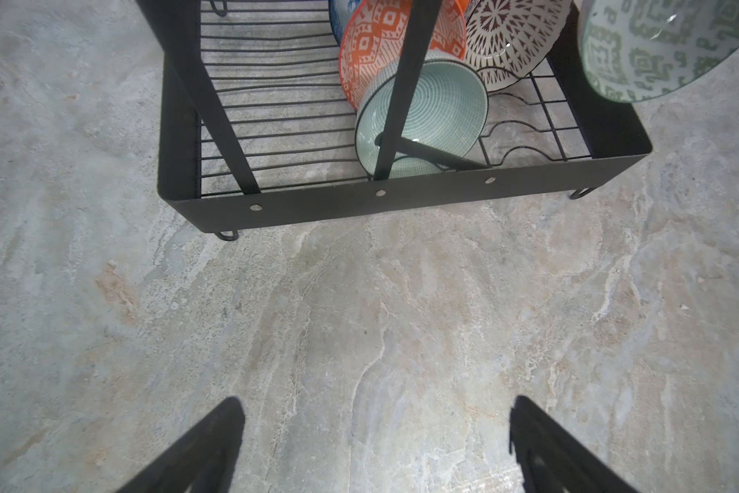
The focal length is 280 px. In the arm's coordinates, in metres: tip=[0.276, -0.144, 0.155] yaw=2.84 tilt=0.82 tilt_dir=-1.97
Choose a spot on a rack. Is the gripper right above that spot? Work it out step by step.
Rack: at (281, 130)
Spot straight below the gripper: (356, 382)
Gap right in the picture ≈ -0.084 m
Gap up in the picture ≈ 0.230 m
Picture right, in the arm's axes = (cos(yaw), sin(yaw)) = (cos(2.84), sin(2.84)) = (-0.955, 0.297)
Picture up, in the arm's axes = (-sin(yaw), cos(yaw)) = (-0.297, -0.955)
Move = gap right × picture right + gap up × picture up = -0.084 × (-0.955, 0.297) + 0.230 × (-0.297, -0.955) = (0.012, -0.245) m
New position = tip + move = (0.276, -0.144) + (0.012, -0.245) = (0.288, -0.389) m
Length of the move = √(0.012² + (-0.245)²) = 0.245 m
Lined up (within 0.02 m)? 0.245 ≥ 0.02, so no
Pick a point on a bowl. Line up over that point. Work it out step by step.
Bowl: at (447, 114)
Spot straight below the gripper: (356, 382)
Gap right in the picture ≈ 0.072 m
Gap up in the picture ≈ 0.203 m
Picture right, in the arm's axes = (cos(yaw), sin(yaw)) = (cos(2.84), sin(2.84)) = (-0.955, 0.297)
Picture up, in the arm's axes = (-sin(yaw), cos(yaw)) = (-0.297, -0.955)
Move = gap right × picture right + gap up × picture up = 0.072 × (-0.955, 0.297) + 0.203 × (-0.297, -0.955) = (-0.129, -0.172) m
New position = tip + move = (0.276, -0.144) + (-0.129, -0.172) = (0.147, -0.316) m
Length of the move = √((-0.129)² + (-0.172)²) = 0.215 m
Lined up to begin with (within 0.02 m)? 0.215 ≥ 0.02, so no
